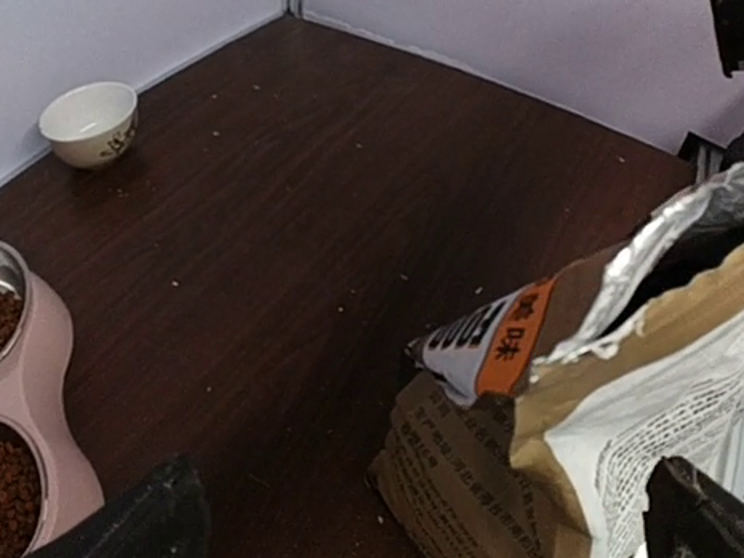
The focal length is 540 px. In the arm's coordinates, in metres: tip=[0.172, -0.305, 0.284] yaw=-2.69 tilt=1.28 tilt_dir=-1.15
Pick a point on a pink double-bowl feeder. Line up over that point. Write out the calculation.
Pink double-bowl feeder: at (12, 400)
Spot straight below the gripper: below the picture
Error right in the picture ≈ -0.268 m
Error up in the picture ≈ 0.092 m
Picture right, in the arm's axes = (cos(yaw), sin(yaw)) = (cos(-2.69), sin(-2.69)) = (-0.900, -0.436)
Picture up, in the arm's axes = (-sin(yaw), cos(yaw)) = (0.436, -0.900)
Move = error right × picture right + error up × picture up = -0.268 × (-0.900, -0.436) + 0.092 × (0.436, -0.900) = (0.281, 0.034) m
Goal = tip + move = (0.172, -0.305) + (0.281, 0.034) = (0.453, -0.271) m
Distance to move = √(0.281² + 0.034²) = 0.283 m
Already lined up (within 0.02 m)? 0.283 ≥ 0.02, so no
